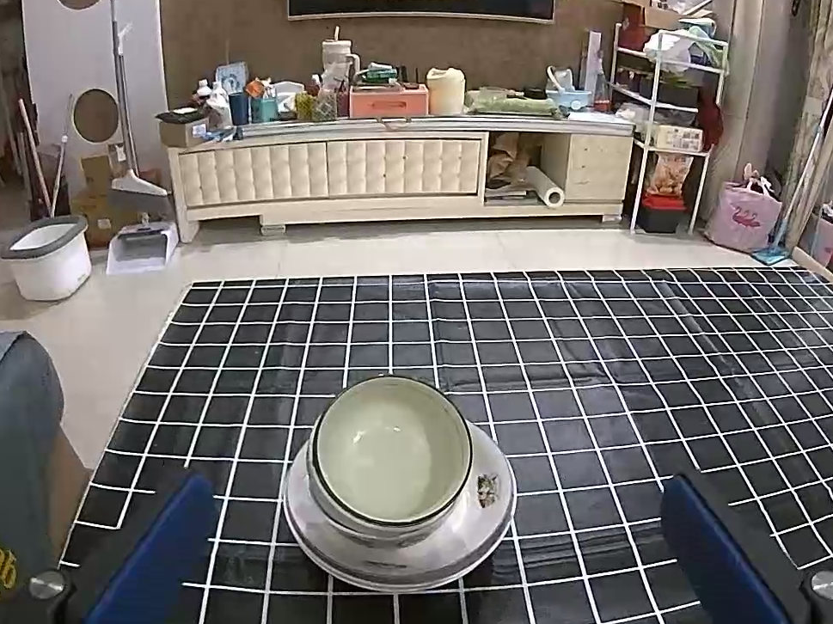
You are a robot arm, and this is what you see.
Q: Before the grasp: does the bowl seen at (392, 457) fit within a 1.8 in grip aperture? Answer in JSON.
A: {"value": false}
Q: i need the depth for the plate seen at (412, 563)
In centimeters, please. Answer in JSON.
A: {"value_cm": 33.1}
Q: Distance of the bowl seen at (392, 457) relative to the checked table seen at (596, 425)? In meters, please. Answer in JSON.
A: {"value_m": 0.269}
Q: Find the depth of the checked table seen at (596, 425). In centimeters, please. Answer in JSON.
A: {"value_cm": 52.3}
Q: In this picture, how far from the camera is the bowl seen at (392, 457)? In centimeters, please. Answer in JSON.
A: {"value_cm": 34.1}
